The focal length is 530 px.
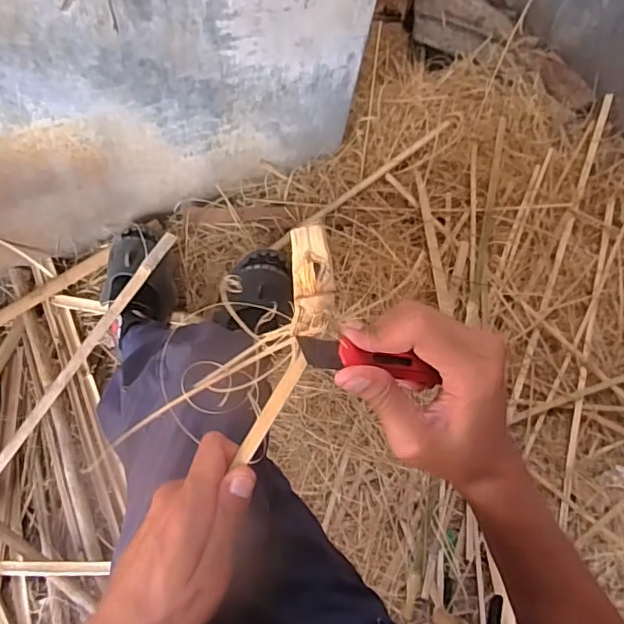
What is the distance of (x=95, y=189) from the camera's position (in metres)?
0.971

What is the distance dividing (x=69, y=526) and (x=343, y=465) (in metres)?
0.502

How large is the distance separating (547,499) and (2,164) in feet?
3.596

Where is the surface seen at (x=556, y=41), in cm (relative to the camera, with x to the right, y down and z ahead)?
(59.3, -66.0, 146.7)

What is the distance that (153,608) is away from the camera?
280mm

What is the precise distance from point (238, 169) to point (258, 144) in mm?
67

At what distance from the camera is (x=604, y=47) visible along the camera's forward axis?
1.355m

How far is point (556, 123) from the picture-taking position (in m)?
1.313

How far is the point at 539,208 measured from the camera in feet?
3.999

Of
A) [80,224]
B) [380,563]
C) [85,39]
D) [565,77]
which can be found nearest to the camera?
[85,39]

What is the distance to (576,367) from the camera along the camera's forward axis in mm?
1070

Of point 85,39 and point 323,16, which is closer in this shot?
point 85,39

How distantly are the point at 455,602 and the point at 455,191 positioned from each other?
81.5 cm

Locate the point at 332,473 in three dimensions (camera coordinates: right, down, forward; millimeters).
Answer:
(34, 293, 934)

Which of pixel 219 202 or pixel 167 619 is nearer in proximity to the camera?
pixel 167 619

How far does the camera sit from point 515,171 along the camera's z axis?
49.26 inches

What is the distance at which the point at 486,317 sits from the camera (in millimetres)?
1082

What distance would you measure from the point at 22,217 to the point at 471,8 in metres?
1.220

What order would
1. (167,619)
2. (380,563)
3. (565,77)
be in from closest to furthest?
1. (167,619)
2. (380,563)
3. (565,77)

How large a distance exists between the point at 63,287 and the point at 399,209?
2.372 feet

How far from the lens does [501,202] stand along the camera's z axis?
3.997 ft

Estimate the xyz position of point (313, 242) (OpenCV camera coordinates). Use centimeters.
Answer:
(-0.1, -3.8, 30.5)

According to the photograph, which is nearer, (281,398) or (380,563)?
(281,398)
